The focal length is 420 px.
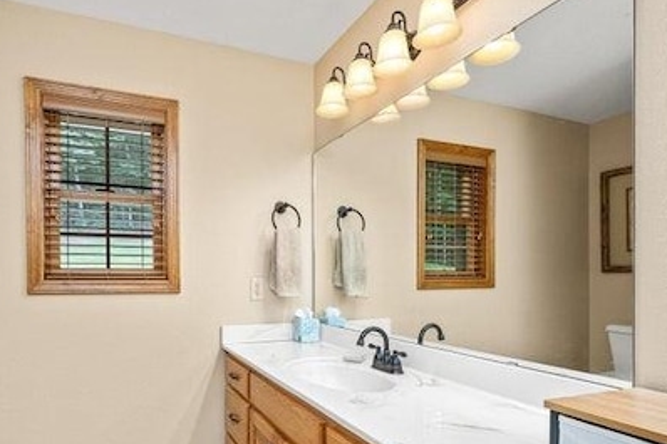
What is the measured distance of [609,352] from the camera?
1095 mm

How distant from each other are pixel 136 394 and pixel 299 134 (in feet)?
5.47

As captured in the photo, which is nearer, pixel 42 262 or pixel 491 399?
pixel 491 399

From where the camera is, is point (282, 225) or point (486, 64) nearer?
point (486, 64)

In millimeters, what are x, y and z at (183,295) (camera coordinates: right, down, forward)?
(-780, 383, 2017)

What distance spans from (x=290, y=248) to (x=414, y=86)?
982mm

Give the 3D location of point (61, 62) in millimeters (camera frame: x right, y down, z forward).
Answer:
(-1281, -739, 1863)

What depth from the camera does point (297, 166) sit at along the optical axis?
246 cm

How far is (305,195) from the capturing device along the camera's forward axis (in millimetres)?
2458

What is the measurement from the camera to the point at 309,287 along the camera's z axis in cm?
241

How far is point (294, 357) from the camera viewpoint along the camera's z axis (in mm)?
1805

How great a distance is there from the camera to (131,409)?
6.00 ft

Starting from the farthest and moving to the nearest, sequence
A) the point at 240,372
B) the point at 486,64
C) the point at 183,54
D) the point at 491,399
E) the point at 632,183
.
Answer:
1. the point at 183,54
2. the point at 240,372
3. the point at 486,64
4. the point at 491,399
5. the point at 632,183

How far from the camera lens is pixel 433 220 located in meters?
1.71

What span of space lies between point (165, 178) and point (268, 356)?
1.04 metres

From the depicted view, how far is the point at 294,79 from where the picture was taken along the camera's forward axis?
2515 millimetres

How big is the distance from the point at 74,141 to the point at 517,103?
185 cm

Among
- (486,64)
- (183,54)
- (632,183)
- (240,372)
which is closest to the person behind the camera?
(632,183)

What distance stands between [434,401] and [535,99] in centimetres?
94

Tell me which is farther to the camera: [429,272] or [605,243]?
[429,272]

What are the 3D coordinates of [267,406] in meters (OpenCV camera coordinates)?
(-0.26, 0.72, 1.52)

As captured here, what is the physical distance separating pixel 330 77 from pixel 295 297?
3.94 feet

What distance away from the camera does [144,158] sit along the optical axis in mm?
2053
